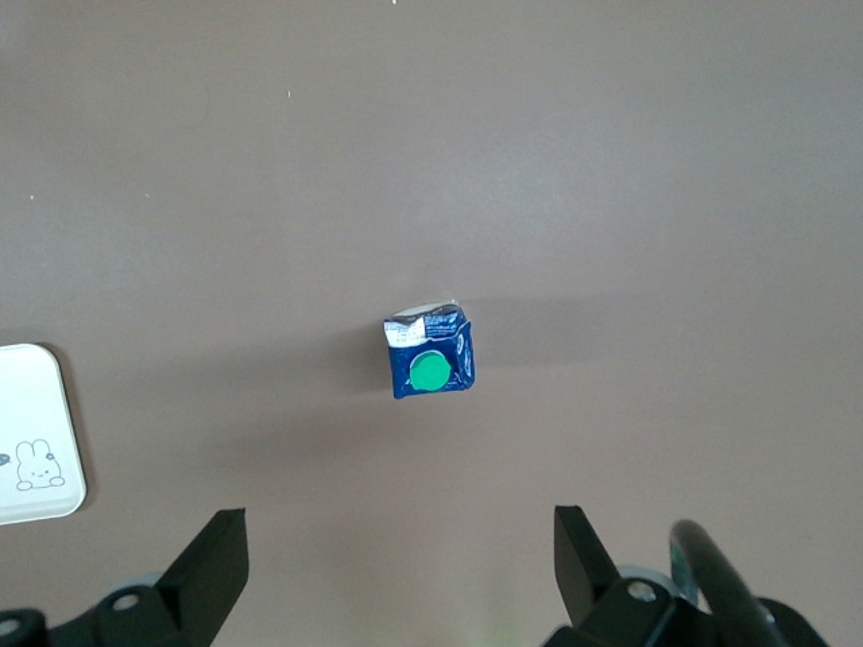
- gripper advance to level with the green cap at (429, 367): 26 cm.
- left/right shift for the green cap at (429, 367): 1 cm right.
